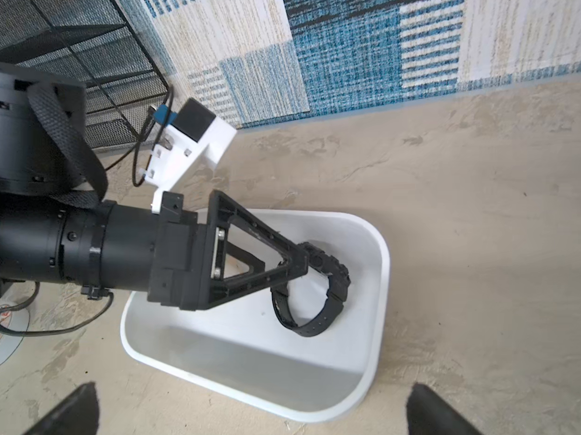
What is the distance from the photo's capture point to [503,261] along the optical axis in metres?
0.31

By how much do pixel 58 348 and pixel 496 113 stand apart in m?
0.62

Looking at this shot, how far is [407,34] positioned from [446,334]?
14.19 inches

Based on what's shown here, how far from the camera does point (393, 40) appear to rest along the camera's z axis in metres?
0.45

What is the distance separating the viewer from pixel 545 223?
1.041 feet

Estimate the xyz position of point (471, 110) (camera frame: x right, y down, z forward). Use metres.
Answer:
(0.224, -0.124, 0.431)

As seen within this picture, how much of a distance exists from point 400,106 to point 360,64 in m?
0.08

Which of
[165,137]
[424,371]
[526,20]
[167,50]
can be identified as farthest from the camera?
[167,50]

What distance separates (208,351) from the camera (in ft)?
1.05

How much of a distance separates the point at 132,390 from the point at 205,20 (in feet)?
1.59

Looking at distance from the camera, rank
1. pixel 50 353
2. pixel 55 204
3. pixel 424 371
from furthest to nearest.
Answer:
pixel 50 353
pixel 424 371
pixel 55 204

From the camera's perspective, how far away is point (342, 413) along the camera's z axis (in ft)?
0.67

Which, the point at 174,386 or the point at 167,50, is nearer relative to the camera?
the point at 174,386

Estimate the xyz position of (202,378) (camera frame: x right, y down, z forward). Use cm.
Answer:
(-7.0, 11.9, 23.7)

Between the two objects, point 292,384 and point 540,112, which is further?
point 540,112

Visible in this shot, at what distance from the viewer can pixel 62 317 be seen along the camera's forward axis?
414 millimetres

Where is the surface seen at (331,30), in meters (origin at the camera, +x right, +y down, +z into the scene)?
(0.054, -0.243, 0.458)

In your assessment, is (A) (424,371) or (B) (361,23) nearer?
(A) (424,371)

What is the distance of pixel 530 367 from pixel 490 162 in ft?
0.68

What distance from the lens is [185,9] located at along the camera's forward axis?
1.538 feet

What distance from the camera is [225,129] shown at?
24.4 centimetres

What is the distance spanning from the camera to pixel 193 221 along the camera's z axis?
195 millimetres

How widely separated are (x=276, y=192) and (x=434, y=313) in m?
0.24
